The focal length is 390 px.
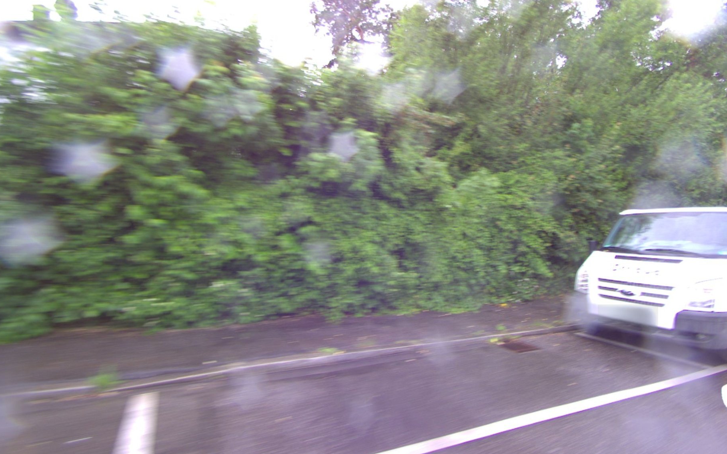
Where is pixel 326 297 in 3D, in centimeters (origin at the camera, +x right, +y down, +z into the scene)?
(-60, 110, 636)

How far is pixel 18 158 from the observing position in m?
4.78

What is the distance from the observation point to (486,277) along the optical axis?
7.70 meters

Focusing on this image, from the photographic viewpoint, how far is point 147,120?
5205 mm

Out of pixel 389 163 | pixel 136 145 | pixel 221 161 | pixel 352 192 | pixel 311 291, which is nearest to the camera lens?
pixel 136 145

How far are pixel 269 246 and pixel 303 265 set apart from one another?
2.19 feet

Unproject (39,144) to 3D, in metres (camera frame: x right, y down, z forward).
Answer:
(-3.95, -0.96, 4.78)

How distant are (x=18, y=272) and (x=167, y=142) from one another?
2.26m

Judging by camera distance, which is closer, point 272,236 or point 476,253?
point 272,236

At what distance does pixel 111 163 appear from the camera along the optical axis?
4.85m

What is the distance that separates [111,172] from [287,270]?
2.65 metres

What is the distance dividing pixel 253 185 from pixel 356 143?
1989mm

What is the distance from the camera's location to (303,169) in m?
6.09

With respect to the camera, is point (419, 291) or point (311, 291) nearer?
point (311, 291)

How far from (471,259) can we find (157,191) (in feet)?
18.3

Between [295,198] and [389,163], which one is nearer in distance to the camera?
[295,198]

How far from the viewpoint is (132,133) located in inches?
197

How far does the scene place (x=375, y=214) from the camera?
6.90 m

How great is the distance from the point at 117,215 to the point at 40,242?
89 cm

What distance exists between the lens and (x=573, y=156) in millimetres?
9002

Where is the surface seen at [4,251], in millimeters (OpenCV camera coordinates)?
(-4059, 271, 4413)

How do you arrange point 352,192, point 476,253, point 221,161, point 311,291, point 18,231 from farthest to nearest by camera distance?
1. point 476,253
2. point 352,192
3. point 311,291
4. point 221,161
5. point 18,231

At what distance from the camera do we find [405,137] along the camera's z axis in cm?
690
